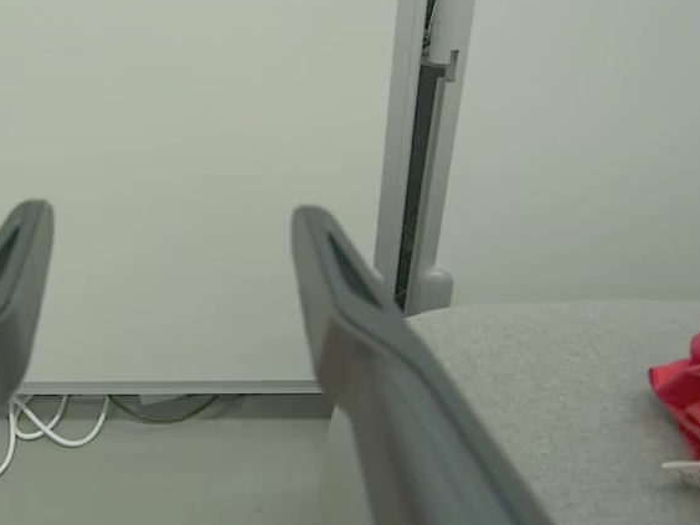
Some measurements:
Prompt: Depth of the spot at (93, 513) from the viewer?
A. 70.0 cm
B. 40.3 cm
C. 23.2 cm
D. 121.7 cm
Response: A. 70.0 cm

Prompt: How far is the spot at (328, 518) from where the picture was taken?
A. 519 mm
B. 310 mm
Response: A. 519 mm

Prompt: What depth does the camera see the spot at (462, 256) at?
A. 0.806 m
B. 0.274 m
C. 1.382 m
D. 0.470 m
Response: A. 0.806 m

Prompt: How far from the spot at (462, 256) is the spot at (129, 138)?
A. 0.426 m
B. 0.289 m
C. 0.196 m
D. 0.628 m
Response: A. 0.426 m

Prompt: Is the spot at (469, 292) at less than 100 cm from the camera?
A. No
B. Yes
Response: B. Yes

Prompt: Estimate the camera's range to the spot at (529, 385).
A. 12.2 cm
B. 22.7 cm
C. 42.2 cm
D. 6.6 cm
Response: C. 42.2 cm

